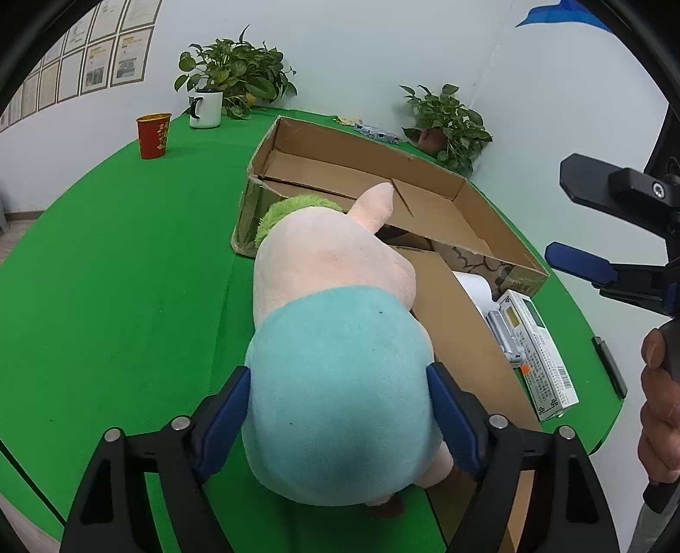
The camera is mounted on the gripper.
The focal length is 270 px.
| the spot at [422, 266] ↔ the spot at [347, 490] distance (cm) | 19.8 |
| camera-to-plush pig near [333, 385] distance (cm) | 8.8 |
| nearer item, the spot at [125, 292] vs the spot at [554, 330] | spot at [125, 292] |
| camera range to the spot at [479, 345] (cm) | 18.2 |
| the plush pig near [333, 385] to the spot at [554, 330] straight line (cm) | 60.1 |
